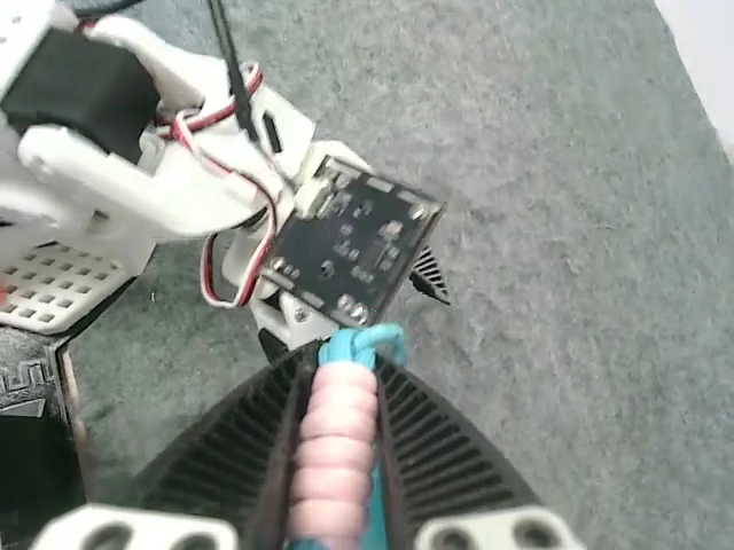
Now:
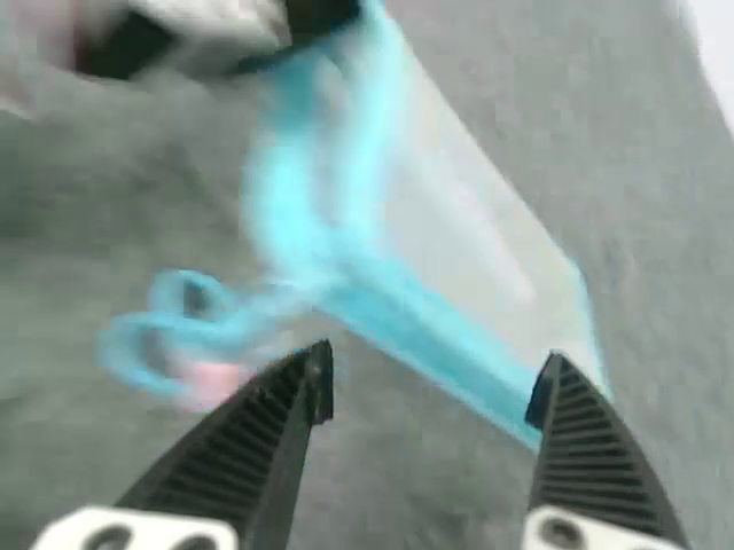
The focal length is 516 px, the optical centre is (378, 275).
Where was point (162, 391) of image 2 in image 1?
hidden
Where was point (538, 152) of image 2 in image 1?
[599, 289]
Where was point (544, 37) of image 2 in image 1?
[613, 195]
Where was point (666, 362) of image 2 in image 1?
[705, 494]
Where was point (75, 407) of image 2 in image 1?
hidden
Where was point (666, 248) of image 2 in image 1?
[714, 387]
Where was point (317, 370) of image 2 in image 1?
on the gripper
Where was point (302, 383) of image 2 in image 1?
on the gripper
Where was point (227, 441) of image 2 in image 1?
on the gripper
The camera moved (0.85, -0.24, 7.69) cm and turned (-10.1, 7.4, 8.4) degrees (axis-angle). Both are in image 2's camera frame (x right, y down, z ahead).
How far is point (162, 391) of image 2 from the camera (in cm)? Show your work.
Match in image 1: hidden, so can't triangulate
Depth ~ 22.3 cm
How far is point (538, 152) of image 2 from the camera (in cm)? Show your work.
Match in image 1: (599, 289)
Lens distortion: small
Without the rotation = (599, 289) rotated by (10.1, -7.4, -8.4) degrees = (520, 172)
Disparity in y = 172 - 152 = 20 px
Pixels from centre = 172 - 275 = -103 px
Depth = (focal length * move down - pixels from centre * move ahead) / disparity = (516 * (-0.24) - (-103) * 7.69) / 20 = (-123.84 - (-792.07)) / 20 = 668.23 / 20 = 33.4 cm
